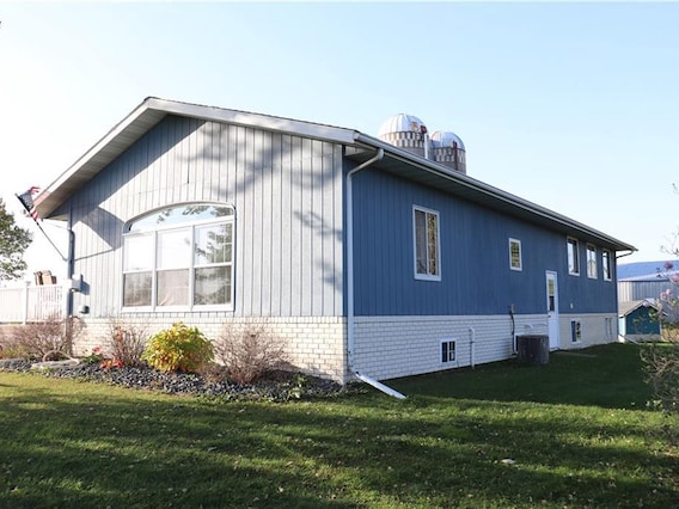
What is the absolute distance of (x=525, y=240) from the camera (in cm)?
1514

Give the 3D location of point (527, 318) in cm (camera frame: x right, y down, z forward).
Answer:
(487, 165, 1473)

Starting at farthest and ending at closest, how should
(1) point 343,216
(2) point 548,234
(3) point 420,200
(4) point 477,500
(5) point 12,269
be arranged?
(5) point 12,269 > (2) point 548,234 > (3) point 420,200 > (1) point 343,216 > (4) point 477,500

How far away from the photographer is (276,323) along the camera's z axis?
9.34 m

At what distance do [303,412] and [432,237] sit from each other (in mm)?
5255

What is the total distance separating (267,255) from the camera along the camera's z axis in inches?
380

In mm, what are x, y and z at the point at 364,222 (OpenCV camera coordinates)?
(397, -516, 9226)

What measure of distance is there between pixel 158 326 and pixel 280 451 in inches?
255

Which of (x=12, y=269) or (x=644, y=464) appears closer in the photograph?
(x=644, y=464)

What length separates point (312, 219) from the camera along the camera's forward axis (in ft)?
29.9

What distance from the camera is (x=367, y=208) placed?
9320 millimetres

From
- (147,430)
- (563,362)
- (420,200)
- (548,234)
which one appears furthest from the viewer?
(548,234)

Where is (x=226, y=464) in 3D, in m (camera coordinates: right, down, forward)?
(-0.99, 1.84, 4.98)

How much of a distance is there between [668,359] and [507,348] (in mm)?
8619

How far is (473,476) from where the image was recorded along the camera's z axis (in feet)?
15.2

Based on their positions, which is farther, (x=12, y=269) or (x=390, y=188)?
(x=12, y=269)

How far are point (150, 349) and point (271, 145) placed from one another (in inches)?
158

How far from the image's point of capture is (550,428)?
20.3 feet

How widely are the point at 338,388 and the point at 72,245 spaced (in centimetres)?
816

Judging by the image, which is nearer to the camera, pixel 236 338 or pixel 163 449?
pixel 163 449

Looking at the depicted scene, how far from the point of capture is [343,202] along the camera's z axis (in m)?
8.79

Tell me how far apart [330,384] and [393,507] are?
449 centimetres

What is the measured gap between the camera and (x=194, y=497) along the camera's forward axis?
4258 millimetres
